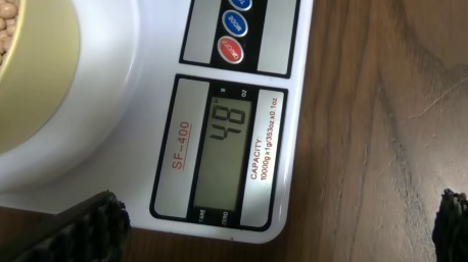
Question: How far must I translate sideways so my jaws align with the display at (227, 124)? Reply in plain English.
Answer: It comes to 1.0 in to the left.

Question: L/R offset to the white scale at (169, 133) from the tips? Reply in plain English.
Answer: Something like 2.1 in to the left.

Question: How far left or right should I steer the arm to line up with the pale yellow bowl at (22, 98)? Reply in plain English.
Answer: About 3.6 in to the left.

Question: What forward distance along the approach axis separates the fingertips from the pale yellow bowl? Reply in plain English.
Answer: 1.3 in more.

